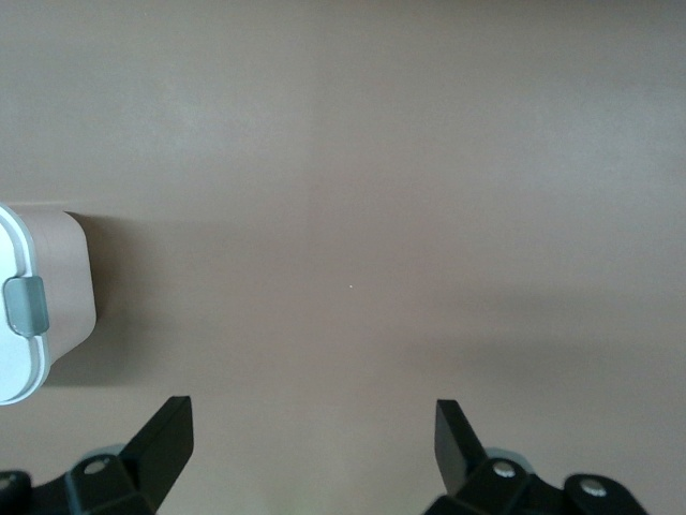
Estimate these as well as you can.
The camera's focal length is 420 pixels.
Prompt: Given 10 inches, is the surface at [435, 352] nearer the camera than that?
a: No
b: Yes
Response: a

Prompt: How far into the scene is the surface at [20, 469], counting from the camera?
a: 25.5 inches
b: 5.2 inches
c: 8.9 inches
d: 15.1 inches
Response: a

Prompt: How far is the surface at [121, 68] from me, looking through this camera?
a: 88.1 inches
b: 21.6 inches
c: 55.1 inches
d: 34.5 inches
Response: b

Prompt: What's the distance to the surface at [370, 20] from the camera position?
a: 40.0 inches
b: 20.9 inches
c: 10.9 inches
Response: b

